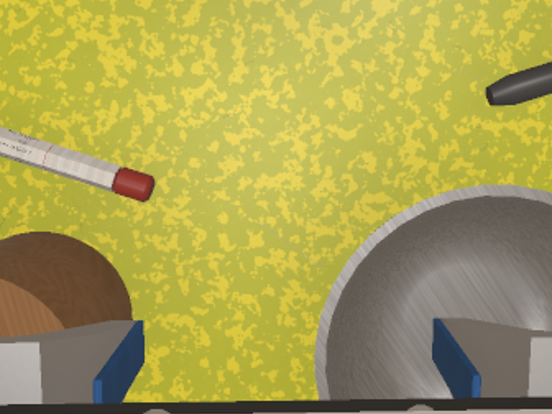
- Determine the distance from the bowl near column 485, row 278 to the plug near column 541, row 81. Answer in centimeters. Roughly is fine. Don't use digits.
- Six centimetres
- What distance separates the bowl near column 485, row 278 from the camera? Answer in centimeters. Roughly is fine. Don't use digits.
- Eighteen centimetres
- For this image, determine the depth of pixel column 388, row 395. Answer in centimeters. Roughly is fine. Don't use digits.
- Eighteen centimetres
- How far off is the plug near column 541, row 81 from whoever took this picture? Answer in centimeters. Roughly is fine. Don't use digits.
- Sixteen centimetres
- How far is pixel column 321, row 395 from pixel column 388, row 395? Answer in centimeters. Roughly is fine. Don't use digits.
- Three centimetres
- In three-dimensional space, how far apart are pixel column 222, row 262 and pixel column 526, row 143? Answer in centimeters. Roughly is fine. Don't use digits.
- Eleven centimetres
